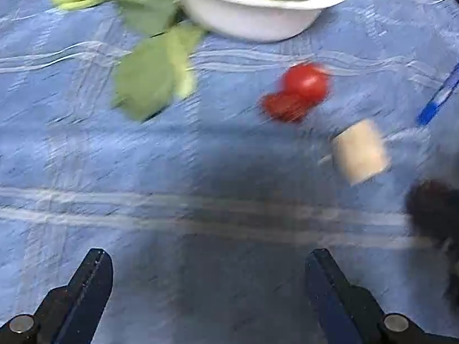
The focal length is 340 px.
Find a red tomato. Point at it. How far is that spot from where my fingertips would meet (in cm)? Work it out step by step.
Where the fingertips would meet: pixel (208, 252), depth ≈ 13.1 cm
Red tomato: pixel (308, 80), depth ≈ 21.1 cm
Forward = object depth - fingertip depth = 21.1 - 13.1 = 8.0 cm
Right of the fingertips ≈ 6.5 cm
Down from the fingertips ≈ -8.8 cm
Distance = √(forward² + right² + down²) = √(8.0² + 6.5² + (-8.8)²) = 13.6 cm
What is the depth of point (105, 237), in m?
0.18
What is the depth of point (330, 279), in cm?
9.2
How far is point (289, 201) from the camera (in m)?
0.19
